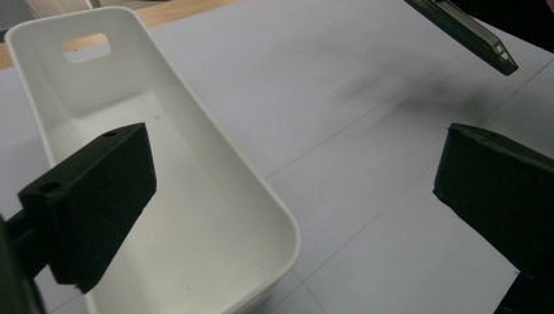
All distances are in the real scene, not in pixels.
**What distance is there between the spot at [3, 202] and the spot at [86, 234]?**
about 260 millimetres

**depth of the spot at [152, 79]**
about 299 millimetres

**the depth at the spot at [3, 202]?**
about 238 millimetres

